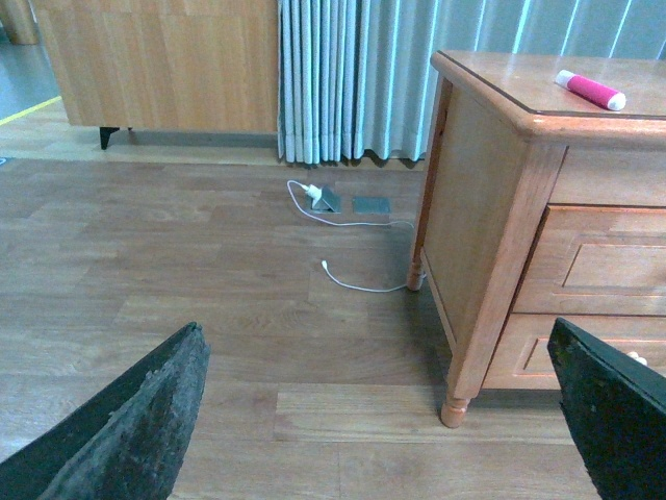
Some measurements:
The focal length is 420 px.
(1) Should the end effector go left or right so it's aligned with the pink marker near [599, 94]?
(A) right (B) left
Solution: A
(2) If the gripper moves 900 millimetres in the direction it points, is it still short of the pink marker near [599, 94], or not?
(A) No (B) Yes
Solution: A
